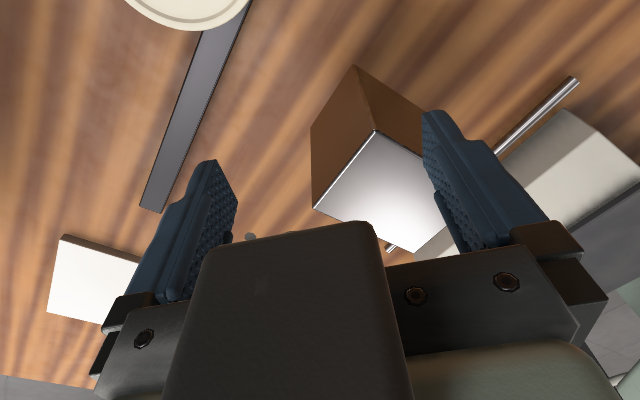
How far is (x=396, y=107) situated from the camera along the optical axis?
0.692ft

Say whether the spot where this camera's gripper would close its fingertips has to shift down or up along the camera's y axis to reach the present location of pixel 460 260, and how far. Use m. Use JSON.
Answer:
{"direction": "down", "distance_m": 0.032}

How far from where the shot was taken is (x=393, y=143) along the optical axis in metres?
0.162

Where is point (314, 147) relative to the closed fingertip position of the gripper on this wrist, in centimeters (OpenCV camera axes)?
(-0.5, -1.8, 7.3)

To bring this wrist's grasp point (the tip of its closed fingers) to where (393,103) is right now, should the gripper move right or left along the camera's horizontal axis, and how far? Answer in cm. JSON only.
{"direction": "right", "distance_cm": 4.7}

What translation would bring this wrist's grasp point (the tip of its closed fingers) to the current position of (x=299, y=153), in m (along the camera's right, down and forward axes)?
(-0.022, -0.029, 0.181)

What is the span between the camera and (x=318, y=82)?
29.1cm

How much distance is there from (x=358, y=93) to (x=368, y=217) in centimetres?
7.4

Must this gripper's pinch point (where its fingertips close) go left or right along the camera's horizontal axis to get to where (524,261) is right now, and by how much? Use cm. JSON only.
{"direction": "right", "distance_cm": 4.1}

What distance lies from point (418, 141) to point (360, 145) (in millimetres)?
41

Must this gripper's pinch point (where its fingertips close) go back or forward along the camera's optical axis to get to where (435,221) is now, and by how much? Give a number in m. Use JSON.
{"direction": "forward", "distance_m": 0.040}

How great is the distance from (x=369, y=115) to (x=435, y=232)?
3.39 inches

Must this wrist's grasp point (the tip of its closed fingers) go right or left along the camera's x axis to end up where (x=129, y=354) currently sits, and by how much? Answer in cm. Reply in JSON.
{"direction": "left", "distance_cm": 4.3}

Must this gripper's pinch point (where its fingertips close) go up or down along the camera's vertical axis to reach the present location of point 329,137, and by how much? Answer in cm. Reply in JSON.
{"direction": "up", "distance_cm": 2.2}

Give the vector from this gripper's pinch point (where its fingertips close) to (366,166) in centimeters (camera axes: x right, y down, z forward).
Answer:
(2.3, 0.1, 1.3)

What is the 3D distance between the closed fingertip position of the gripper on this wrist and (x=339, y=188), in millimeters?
27

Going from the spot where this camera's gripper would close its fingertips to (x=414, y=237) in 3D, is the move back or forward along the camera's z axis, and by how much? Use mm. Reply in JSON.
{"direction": "forward", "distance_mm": 48}

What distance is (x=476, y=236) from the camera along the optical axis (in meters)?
0.101

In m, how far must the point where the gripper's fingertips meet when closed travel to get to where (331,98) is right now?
0.102

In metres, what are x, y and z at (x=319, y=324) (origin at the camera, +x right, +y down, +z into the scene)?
(0.000, 0.016, 0.043)
